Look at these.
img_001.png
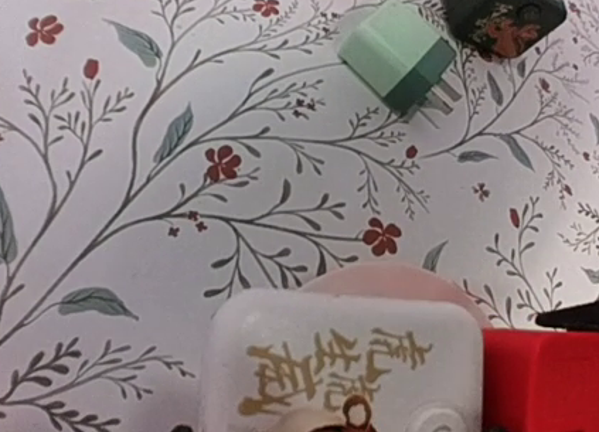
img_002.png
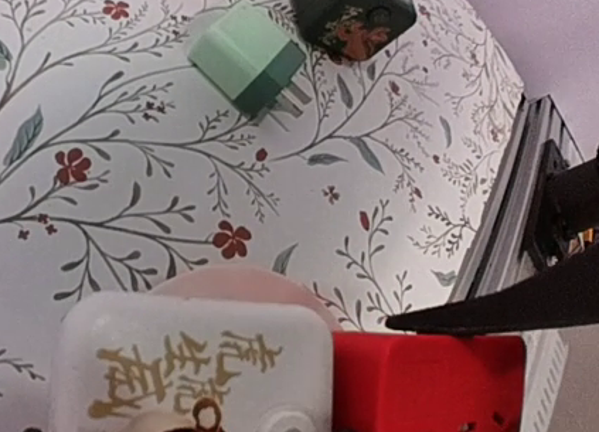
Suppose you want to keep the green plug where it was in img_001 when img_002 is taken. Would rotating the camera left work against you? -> No
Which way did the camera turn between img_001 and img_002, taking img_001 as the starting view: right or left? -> Right
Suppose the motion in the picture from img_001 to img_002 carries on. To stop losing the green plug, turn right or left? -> Left
